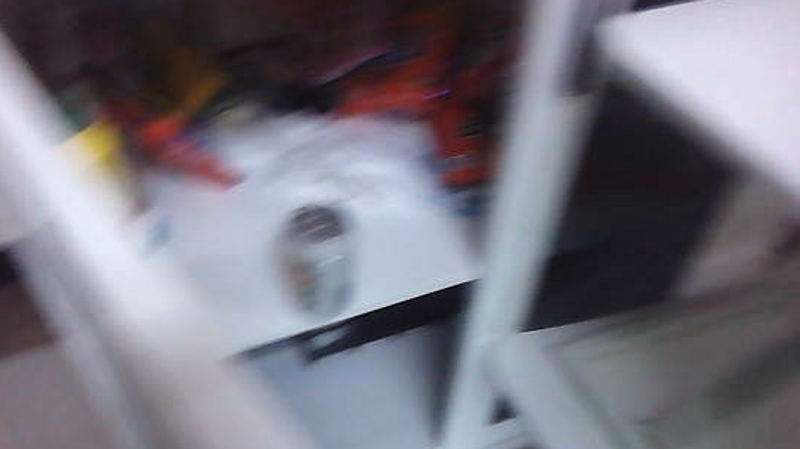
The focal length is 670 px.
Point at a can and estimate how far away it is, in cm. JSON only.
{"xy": [318, 247], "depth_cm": 61.3}
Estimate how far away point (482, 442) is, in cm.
105.4
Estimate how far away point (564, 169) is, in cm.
64.4
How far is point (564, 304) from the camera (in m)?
0.829
